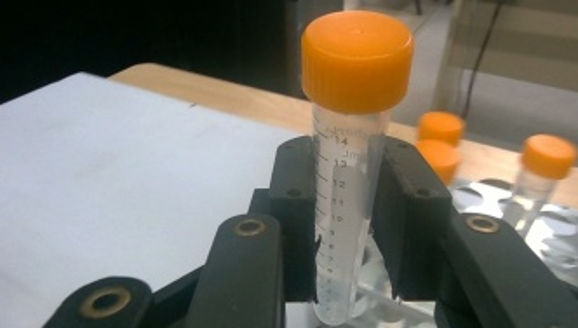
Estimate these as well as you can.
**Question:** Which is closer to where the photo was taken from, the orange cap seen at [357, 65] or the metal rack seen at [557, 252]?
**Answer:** Going with the orange cap.

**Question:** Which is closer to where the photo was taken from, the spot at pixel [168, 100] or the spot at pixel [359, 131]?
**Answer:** Going with the spot at pixel [359, 131].

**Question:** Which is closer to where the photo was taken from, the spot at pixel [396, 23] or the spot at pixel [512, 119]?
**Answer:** Going with the spot at pixel [396, 23].

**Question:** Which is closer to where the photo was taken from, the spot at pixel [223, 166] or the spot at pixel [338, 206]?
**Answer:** Going with the spot at pixel [338, 206].

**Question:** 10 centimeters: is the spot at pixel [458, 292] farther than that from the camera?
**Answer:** No

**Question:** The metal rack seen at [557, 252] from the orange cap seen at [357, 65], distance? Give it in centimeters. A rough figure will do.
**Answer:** 18 centimeters

